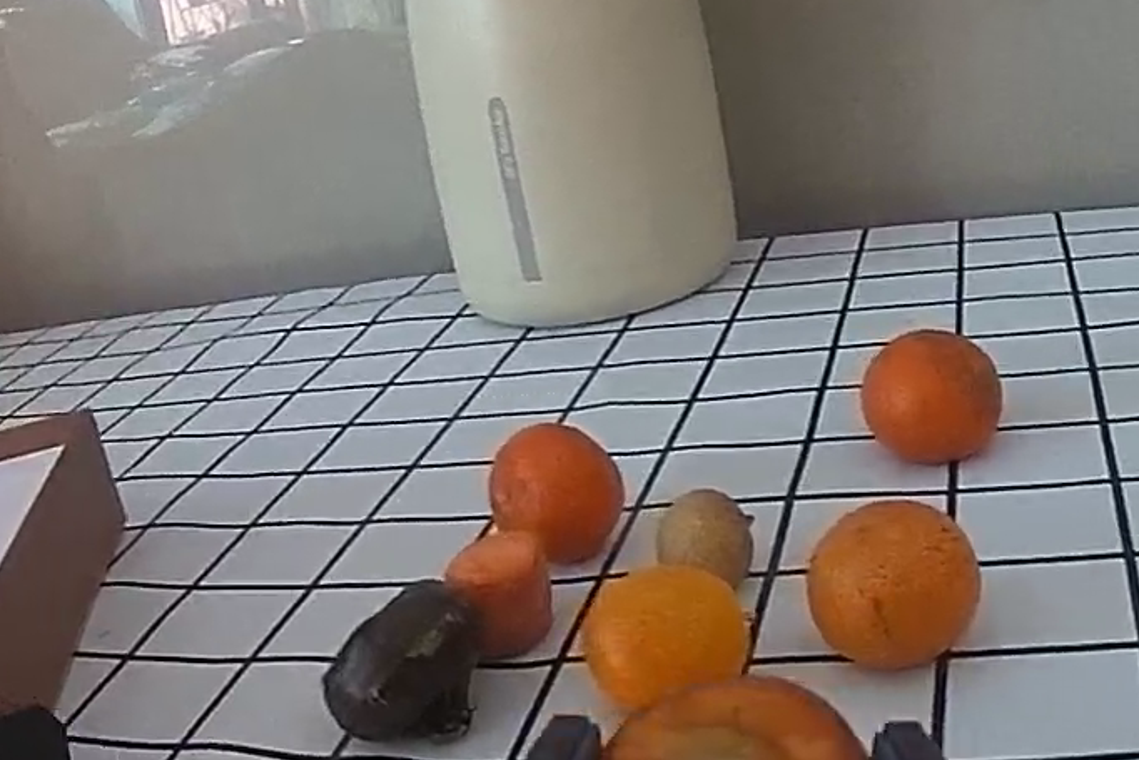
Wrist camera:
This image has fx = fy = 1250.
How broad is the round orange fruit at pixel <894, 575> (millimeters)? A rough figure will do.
38
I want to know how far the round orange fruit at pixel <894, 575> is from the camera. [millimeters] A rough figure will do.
267
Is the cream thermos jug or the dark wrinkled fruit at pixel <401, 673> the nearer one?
dark wrinkled fruit
